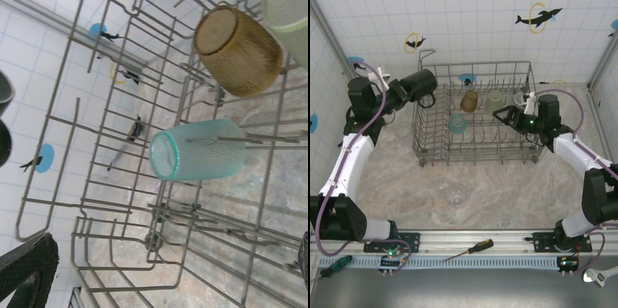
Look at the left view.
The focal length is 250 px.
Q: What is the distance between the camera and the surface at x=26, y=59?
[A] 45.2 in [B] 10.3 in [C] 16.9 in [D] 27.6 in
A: D
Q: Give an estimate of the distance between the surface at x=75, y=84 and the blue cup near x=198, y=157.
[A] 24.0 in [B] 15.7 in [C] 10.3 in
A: A
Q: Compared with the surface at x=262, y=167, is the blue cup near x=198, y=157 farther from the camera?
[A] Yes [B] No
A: B
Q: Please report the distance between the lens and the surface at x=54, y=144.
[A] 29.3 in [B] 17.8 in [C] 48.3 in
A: A
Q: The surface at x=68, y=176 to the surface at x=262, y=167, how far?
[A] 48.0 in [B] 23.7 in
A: B
